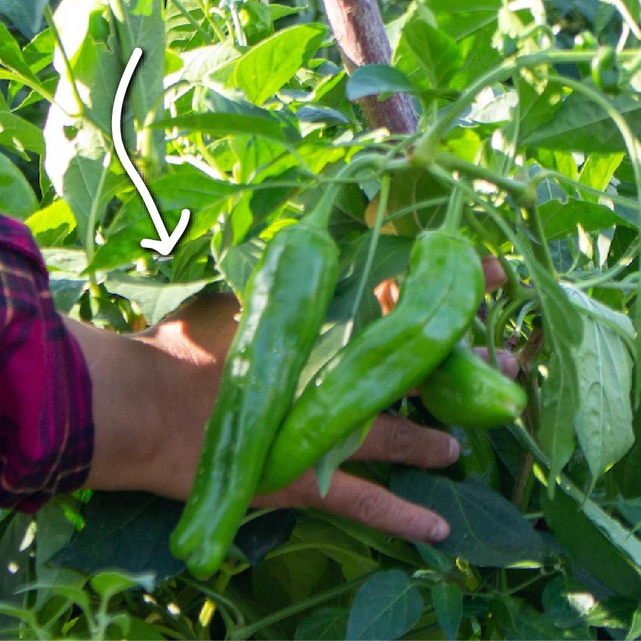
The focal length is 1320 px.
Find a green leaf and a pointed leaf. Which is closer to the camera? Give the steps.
Green leaf: pixel (559, 370), depth: about 49.1 cm
Pointed leaf: pixel (473, 519), depth: about 56.8 cm
Compare the depths: 49.1 < 56.8
Answer: green leaf
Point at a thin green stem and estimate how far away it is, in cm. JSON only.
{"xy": [370, 256], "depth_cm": 48.3}
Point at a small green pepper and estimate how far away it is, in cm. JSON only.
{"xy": [257, 383], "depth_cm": 47.7}
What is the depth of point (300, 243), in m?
0.474
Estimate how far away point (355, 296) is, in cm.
49.8
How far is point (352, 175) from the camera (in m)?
0.484
